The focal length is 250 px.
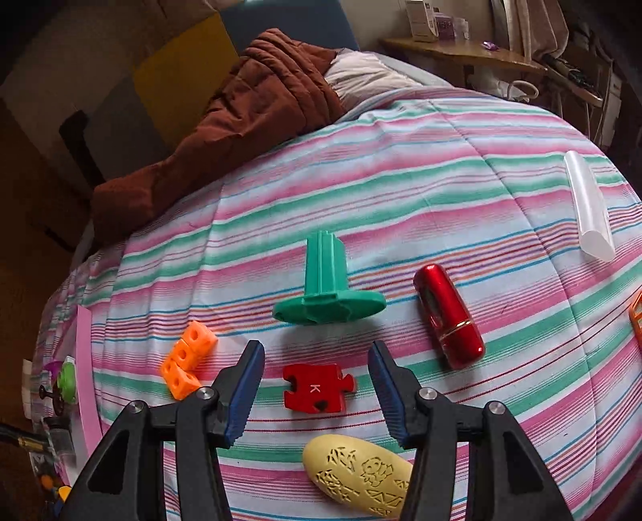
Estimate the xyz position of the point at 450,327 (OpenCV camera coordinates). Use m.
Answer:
(0.080, 0.028, 0.129)

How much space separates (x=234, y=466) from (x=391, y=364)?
14.4 centimetres

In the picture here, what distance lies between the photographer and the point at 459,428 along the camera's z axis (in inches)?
2.42

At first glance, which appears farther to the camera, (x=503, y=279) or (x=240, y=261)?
(x=240, y=261)

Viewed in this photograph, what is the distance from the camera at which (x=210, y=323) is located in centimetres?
20.6

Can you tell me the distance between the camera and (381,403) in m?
0.09

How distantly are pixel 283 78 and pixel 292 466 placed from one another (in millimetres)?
474

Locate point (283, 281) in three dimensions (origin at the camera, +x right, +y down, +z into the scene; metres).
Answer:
(-0.027, 0.002, 0.207)

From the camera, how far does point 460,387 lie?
127 mm

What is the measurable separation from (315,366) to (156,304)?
20.0 cm

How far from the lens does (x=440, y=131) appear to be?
9.56 inches

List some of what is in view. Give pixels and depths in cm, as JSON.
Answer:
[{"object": "red capsule", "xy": [447, 316], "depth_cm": 13.2}, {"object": "orange cubes", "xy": [185, 360], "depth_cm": 17.4}]

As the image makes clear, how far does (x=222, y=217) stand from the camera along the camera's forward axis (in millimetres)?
274

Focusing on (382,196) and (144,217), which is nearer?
(382,196)

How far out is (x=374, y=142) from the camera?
261 mm

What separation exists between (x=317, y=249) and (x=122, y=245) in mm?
403

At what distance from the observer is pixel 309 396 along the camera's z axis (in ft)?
0.46

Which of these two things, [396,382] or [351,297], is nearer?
[396,382]
